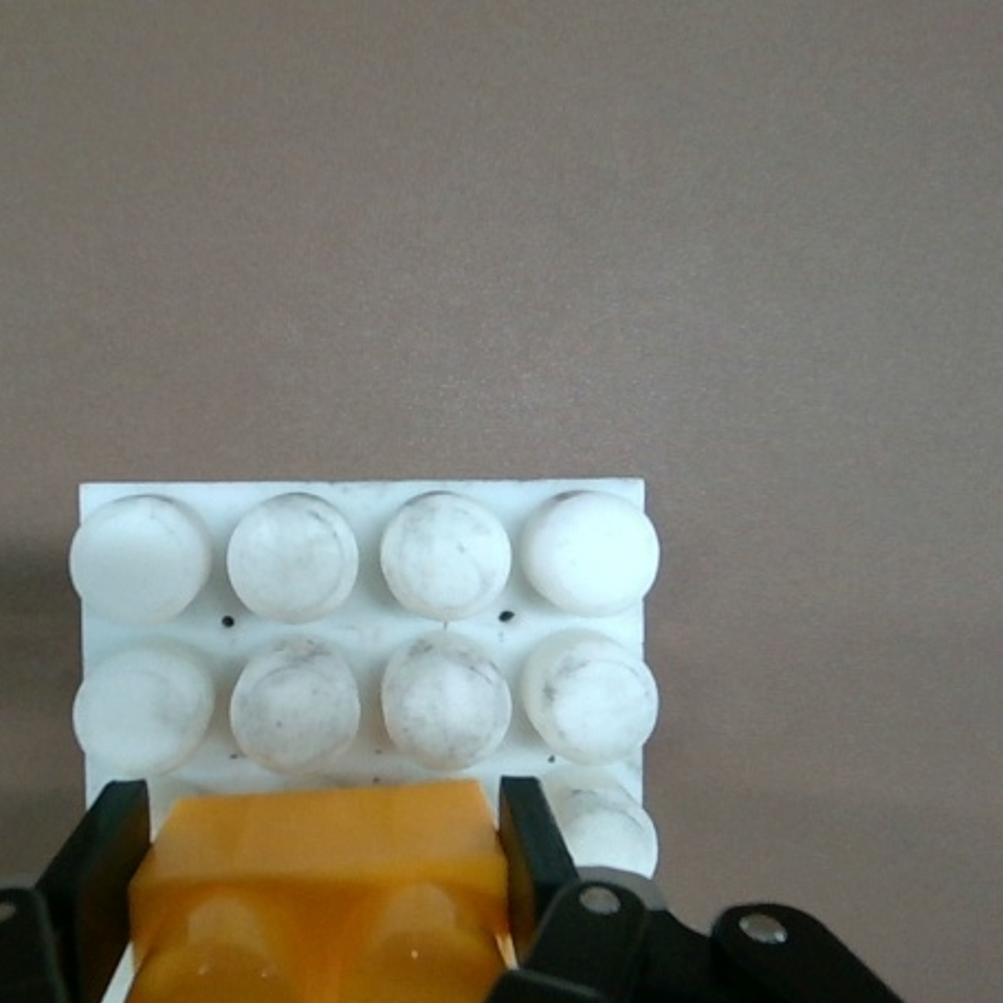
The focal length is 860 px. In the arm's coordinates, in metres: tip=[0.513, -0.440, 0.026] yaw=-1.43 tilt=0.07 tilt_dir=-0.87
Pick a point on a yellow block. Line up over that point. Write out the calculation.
Yellow block: pixel (317, 891)
Spot straight below the gripper: (325, 815)
Gap right in the image ≈ -0.001 m
Gap up in the image ≈ -0.002 m
Image right, in the arm's axes = (cos(yaw), sin(yaw)) = (cos(-1.43), sin(-1.43)) = (0.140, -0.990)
Image up, in the arm's axes = (-sin(yaw), cos(yaw)) = (0.990, 0.140)
Move = gap right × image right + gap up × image up = -0.001 × (0.140, -0.990) + (-0.002) × (0.990, 0.140) = (-0.002, 0.001) m
Goal = tip + move = (0.513, -0.440) + (-0.002, 0.001) = (0.511, -0.439) m
Distance to move = √((-0.002)² + 0.001²) = 0.002 m
Lined up before moving (within 0.02 m)? 0.002 < 0.02, so yes
